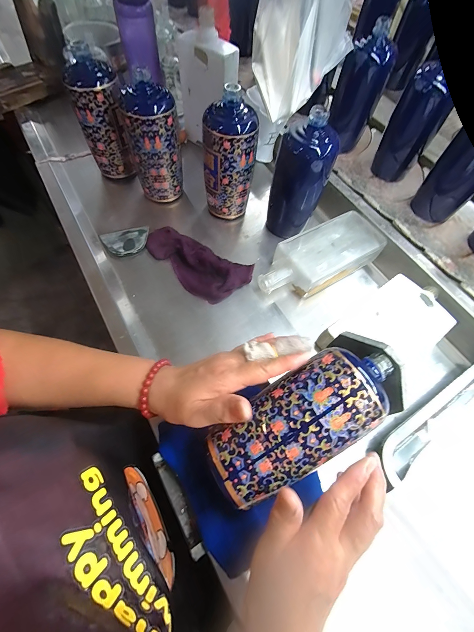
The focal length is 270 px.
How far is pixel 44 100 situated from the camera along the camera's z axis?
24.74 inches

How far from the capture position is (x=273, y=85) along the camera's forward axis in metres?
0.378

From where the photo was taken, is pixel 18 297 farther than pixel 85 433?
Yes

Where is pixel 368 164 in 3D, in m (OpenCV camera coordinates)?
(0.279, -0.322, 0.577)

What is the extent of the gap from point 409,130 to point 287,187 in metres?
0.257

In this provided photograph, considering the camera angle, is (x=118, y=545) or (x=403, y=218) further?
(x=403, y=218)

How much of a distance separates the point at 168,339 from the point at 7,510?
9.54 inches

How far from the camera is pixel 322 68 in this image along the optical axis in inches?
16.92

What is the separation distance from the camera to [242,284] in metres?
0.431

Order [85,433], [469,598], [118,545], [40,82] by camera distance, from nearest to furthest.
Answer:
1. [118,545]
2. [85,433]
3. [469,598]
4. [40,82]

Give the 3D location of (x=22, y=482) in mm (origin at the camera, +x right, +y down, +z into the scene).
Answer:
(-146, 113, 184)

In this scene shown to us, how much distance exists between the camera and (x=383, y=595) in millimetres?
335

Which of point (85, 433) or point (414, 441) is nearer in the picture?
point (85, 433)

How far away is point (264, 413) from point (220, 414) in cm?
4.0

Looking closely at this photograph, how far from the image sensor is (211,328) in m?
0.401

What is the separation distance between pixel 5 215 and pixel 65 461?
1.375m

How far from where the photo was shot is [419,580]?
315 mm

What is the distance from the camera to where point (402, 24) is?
2.071 ft

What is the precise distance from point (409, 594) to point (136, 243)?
0.593m

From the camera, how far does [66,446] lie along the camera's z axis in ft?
0.731

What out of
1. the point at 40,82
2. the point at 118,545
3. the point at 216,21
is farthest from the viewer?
the point at 40,82

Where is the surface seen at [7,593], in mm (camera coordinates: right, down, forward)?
(-122, 148, 144)

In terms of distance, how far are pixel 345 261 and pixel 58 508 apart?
0.443m
